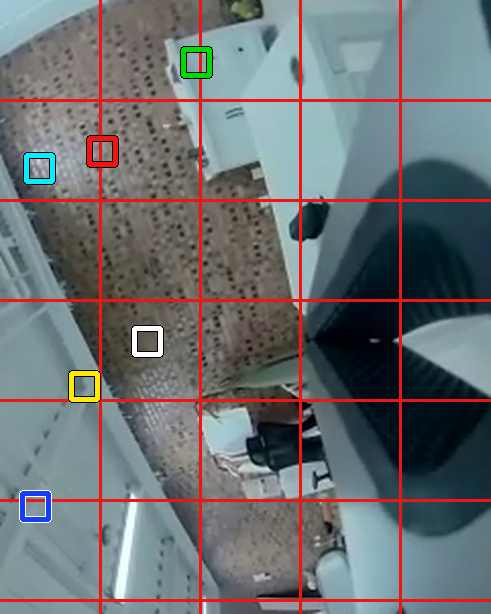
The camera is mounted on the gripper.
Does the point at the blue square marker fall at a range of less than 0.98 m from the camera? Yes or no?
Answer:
No.
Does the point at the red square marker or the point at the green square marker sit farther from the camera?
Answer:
point at the red square marker
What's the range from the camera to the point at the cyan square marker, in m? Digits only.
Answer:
2.17
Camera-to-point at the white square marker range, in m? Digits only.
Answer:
2.87
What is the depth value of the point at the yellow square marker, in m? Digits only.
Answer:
2.88
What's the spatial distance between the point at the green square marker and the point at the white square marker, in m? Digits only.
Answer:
2.34
